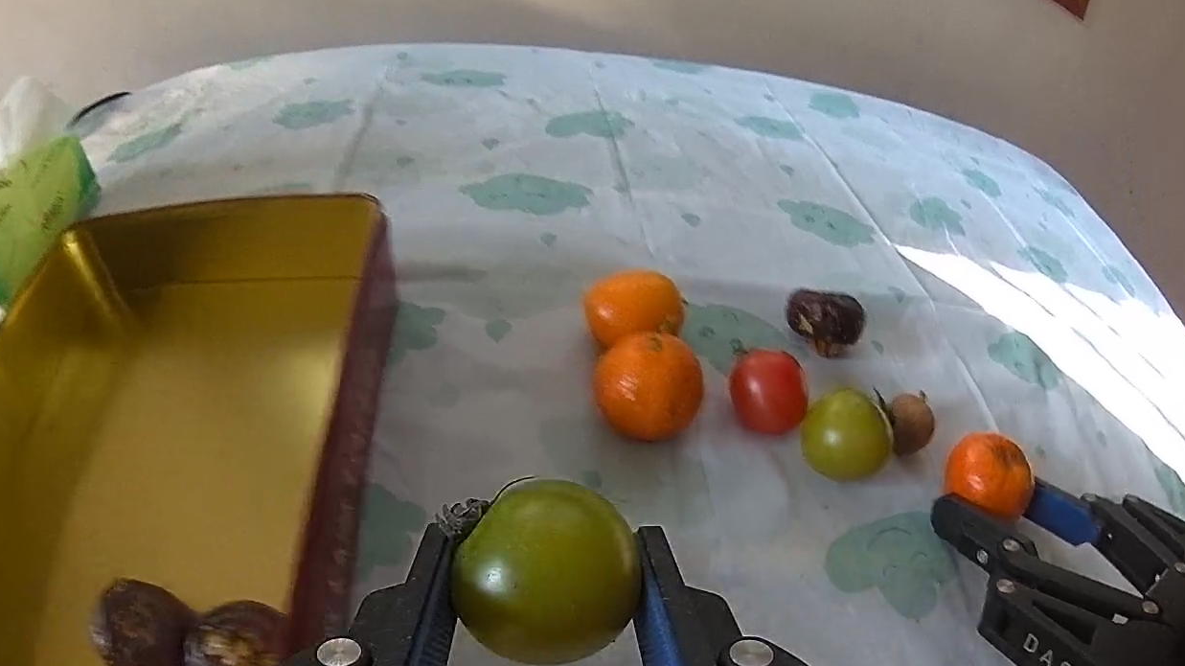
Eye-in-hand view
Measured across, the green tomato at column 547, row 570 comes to 3.2 cm.
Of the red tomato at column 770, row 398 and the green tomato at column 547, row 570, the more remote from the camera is the red tomato.
